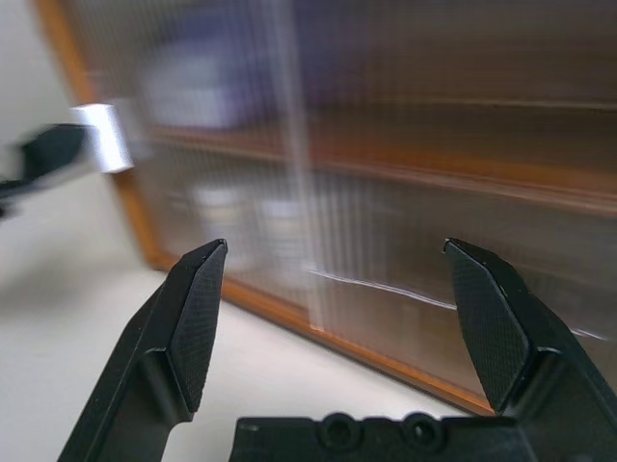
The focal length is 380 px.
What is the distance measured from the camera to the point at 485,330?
82 mm

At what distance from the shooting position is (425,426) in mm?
63

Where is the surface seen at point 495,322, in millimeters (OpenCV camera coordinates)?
(40, 19, 79)

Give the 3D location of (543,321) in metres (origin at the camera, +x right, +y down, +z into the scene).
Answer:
(0.045, 0.017, 0.071)

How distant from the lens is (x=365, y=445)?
6.0 centimetres

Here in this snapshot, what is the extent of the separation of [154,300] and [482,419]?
0.209 ft

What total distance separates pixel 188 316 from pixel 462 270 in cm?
6.8

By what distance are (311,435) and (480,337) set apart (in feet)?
0.152

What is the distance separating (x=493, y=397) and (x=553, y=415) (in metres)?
0.013

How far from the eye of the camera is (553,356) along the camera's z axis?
0.065 meters

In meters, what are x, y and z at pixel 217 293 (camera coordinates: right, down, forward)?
(-0.023, 0.016, 0.099)

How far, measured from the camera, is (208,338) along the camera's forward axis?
0.089 m

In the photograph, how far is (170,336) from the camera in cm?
6.8

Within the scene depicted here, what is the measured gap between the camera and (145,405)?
0.066 meters

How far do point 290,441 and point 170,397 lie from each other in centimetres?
2.6

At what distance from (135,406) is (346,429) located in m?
0.036

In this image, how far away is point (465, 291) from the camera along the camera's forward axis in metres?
0.095

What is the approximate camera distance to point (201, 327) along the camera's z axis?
0.084m
